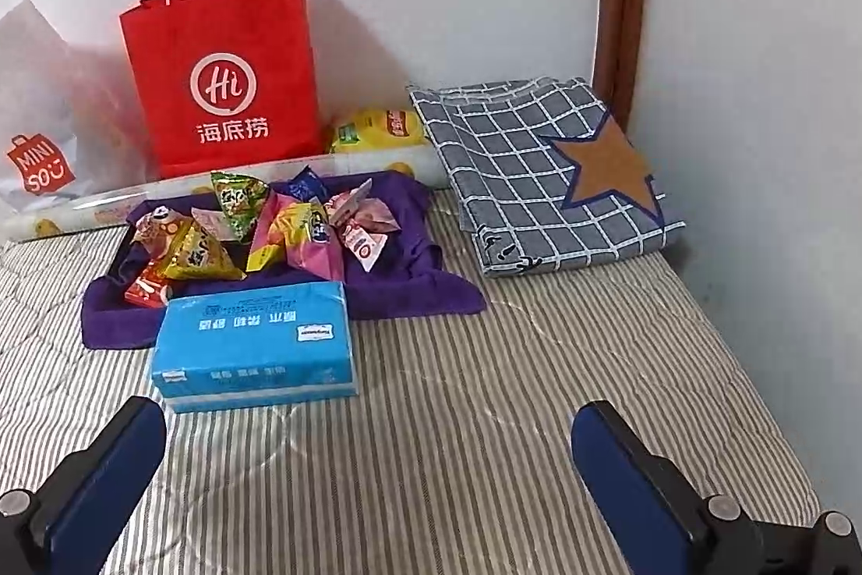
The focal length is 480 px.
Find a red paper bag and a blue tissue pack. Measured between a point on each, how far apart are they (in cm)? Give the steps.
Red paper bag: pixel (223, 66), depth ≈ 53.1 cm
Blue tissue pack: pixel (274, 345), depth ≈ 34.5 cm
Gap in the image plane ≈ 31.8 cm
Depth gap = 53.1 - 34.5 = 18.6 cm
Straight-line distance = √(gap in the image plane² + depth gap²) = √(31.8² + 18.6²) = 36.8 cm
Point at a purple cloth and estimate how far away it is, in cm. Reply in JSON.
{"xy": [408, 285], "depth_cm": 42.1}
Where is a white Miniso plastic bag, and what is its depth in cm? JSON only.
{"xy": [49, 133], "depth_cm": 50.8}
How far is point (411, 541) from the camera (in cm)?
28.0
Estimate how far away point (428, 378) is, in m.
0.385
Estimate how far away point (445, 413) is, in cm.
35.6
